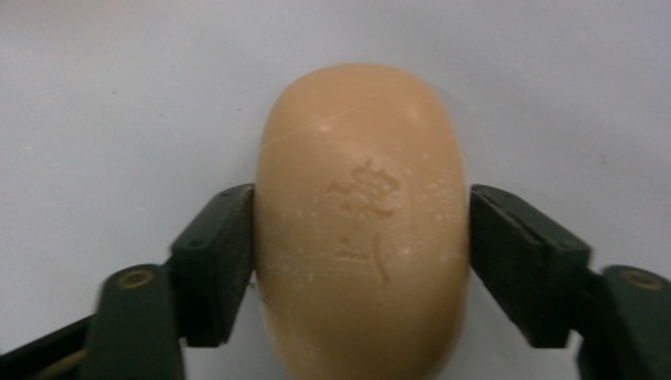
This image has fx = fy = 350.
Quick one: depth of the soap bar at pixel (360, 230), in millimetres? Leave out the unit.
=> 71
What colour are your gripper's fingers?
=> Black
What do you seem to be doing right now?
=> Gripping a rounded, soap-like bar
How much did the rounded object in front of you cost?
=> I can't tell its cost from the photo.
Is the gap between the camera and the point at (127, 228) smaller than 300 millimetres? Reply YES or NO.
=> YES
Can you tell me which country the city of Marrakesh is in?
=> Morocco
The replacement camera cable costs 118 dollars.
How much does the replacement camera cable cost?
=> The replacement camera cable costs 118 dollars.
